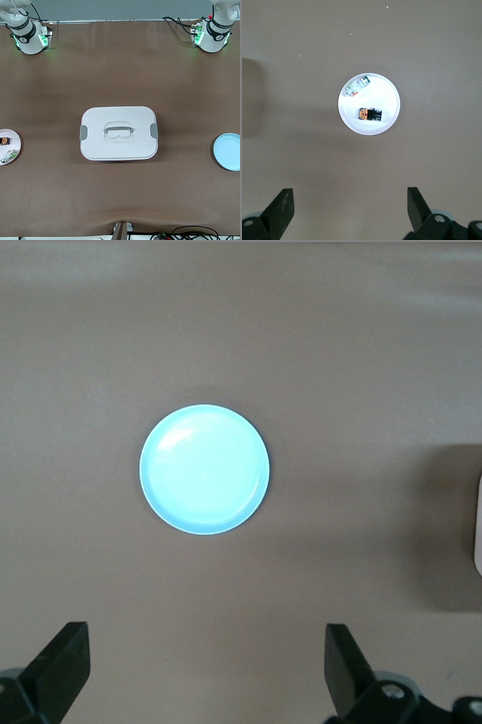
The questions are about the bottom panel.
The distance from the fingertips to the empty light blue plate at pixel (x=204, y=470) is 43 centimetres.
